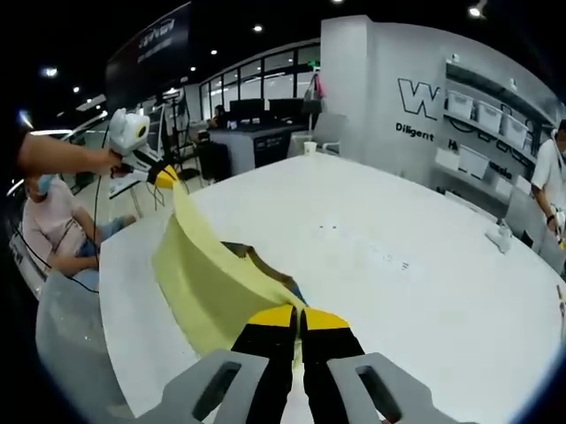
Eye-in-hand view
What's the camera depth reading for the spot at pixel (307, 249) (metres)? Number only. Answer: 0.406
Is the spot at pixel (314, 208) less than 0.8 metres out from the lens? Yes or no? Answer: Yes
Please identify which of the spot at pixel (324, 255) and the spot at pixel (383, 85) is nearest the camera. Answer: spot at pixel (324, 255)
For this image, determine the depth of the spot at pixel (247, 126). Answer in metres. Number only. Answer: 2.355
Based on this photo, what's the distance between the spot at pixel (247, 126) and the spot at pixel (383, 85) (metres)? Number only. Answer: 1.965
Need depth of the spot at pixel (137, 177) from the camera. Answer in metres. Number only. Answer: 0.243
